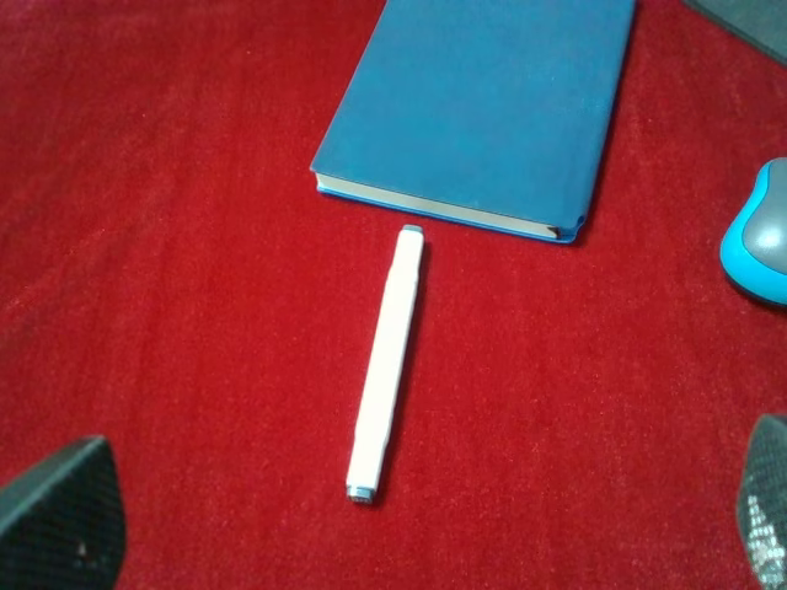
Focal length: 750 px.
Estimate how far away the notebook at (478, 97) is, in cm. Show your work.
Real size ≈ 15.7 cm
Edges: (354, 71), (607, 124)
Apparent size = √((607 - 354)² + (124 - 71)²) = 258 px
Distance = focal length × real size / apparent size = 750 × 15.7 / 258 = 45.6 cm
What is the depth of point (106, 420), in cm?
37.8
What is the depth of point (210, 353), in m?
0.394
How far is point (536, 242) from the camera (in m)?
0.416
